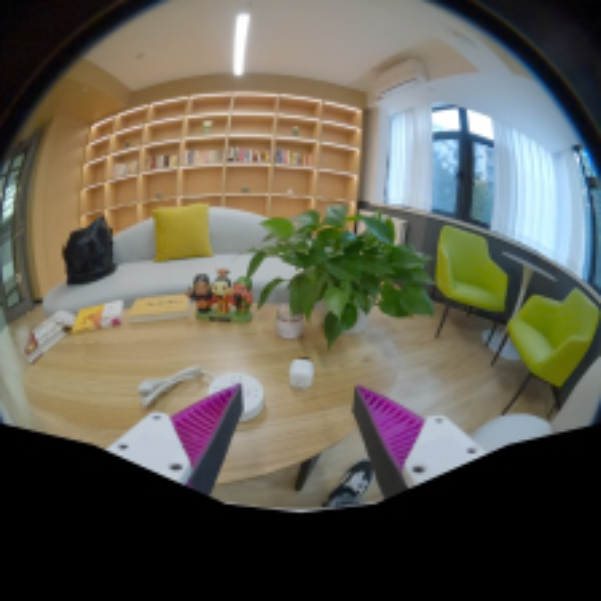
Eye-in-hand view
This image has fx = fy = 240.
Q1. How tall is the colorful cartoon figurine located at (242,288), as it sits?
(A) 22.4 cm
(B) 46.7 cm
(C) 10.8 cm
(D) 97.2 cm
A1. (C)

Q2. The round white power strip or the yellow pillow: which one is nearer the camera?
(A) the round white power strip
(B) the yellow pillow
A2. (A)

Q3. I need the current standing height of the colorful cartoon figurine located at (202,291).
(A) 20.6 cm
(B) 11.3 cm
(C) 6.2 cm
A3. (B)

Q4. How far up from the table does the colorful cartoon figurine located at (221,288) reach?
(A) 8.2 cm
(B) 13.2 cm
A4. (B)

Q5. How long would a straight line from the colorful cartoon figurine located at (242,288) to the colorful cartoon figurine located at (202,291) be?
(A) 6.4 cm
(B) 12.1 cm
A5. (B)

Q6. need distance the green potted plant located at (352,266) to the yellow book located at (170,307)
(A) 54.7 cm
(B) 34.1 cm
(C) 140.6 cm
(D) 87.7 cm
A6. (A)

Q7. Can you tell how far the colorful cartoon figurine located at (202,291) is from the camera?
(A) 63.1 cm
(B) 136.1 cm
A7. (A)

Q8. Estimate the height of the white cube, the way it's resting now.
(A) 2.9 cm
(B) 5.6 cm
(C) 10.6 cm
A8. (B)

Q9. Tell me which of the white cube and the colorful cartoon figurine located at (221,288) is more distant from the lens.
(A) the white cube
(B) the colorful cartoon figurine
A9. (B)

